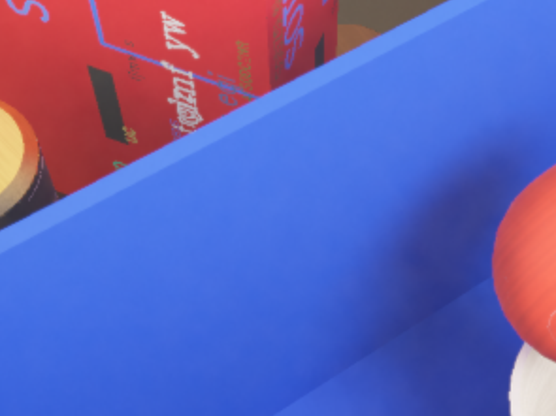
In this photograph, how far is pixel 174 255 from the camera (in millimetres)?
350

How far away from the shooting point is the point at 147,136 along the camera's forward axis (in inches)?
19.07

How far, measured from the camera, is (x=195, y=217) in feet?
1.113

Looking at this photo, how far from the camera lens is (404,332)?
1.712 ft

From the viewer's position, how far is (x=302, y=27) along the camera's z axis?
0.430m

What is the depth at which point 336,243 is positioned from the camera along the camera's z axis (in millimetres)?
407

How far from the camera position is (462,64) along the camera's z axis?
358 mm
